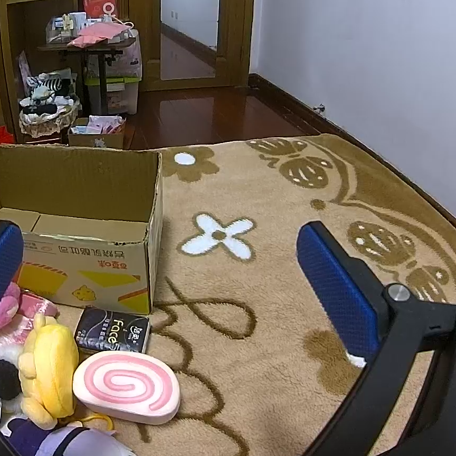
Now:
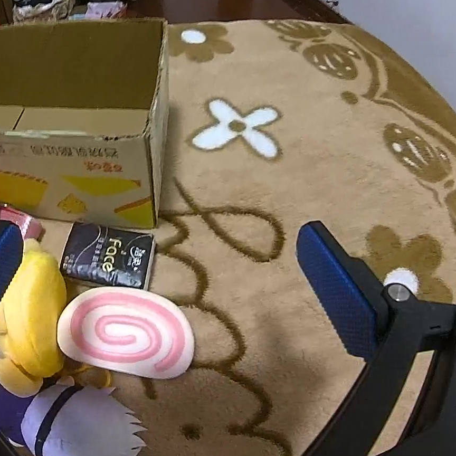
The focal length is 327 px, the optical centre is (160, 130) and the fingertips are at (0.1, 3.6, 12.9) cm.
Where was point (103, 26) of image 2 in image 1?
[111, 154]
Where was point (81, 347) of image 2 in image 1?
[91, 392]
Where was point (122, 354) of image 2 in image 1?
[123, 398]
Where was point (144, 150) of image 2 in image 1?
[144, 253]
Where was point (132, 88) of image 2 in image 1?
[132, 205]
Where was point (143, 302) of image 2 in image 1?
[141, 361]
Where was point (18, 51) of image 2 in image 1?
[39, 167]
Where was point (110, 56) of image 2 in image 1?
[116, 180]
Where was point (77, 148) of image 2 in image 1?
[94, 250]
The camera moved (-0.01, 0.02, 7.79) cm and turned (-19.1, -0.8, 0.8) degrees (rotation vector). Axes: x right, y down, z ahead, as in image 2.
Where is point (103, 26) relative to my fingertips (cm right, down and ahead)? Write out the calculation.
Same point in image 1: (111, 154)
Lens distortion: too large to triangulate
Depth ≈ 28.2 cm
Right of the camera ≈ -5.2 cm
Down from the camera ≈ -9.4 cm
Offset = (right, down, depth) - fingertips = (-5.2, -9.4, 28.2) - (0.1, 3.6, 12.9) = (-5.3, -13.0, 15.3) cm
Would closing now pinch that exact spot? no
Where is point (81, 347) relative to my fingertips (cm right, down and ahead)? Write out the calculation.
Same point in image 1: (91, 392)
Lens distortion: too large to triangulate
Depth ≈ 14.9 cm
Right of the camera ≈ -4.4 cm
Down from the camera ≈ 12.1 cm
Offset = (right, down, depth) - fingertips = (-4.4, 12.1, 14.9) - (0.1, 3.6, 12.9) = (-4.5, 8.5, 2.0) cm
Would closing now pinch that exact spot? no
